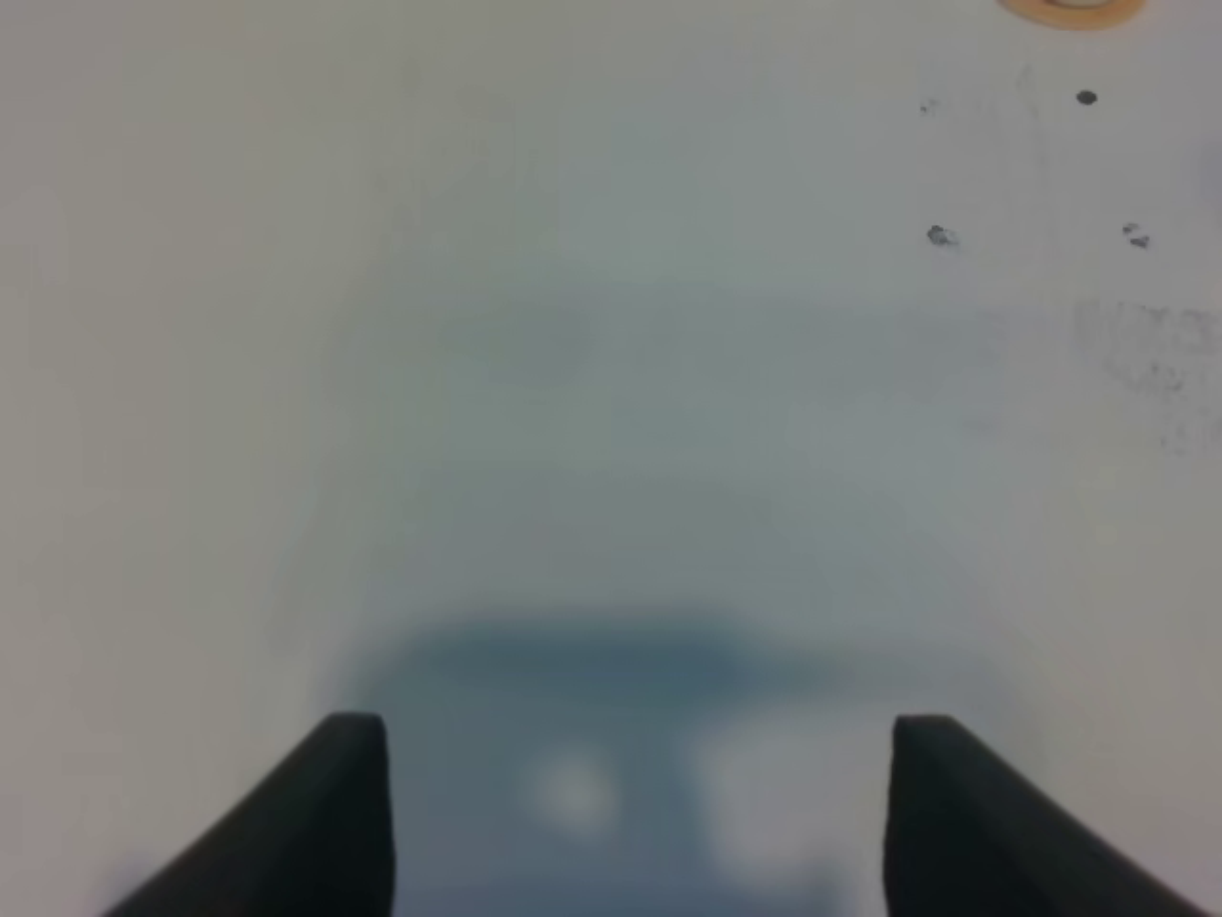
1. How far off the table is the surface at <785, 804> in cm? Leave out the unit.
0.0
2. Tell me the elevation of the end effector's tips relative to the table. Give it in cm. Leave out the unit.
18.0
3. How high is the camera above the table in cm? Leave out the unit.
30.1
